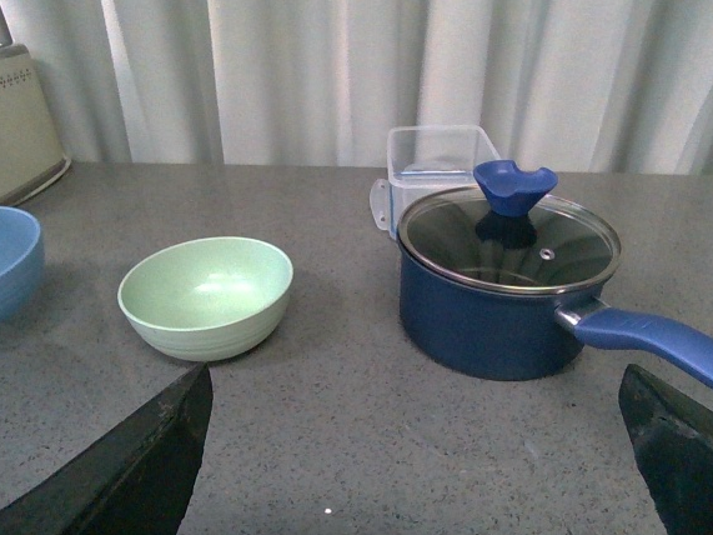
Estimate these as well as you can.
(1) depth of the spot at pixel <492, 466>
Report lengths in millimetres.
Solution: About 309 millimetres.
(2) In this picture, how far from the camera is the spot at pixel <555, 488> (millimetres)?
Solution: About 295 millimetres.
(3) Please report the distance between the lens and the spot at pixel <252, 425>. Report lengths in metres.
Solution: About 0.341 metres.
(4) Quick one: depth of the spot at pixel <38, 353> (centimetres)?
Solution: About 40.8 centimetres.
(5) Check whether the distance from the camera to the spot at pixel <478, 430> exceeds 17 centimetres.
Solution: Yep.
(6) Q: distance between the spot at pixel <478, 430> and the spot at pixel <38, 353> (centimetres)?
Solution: About 35.3 centimetres.
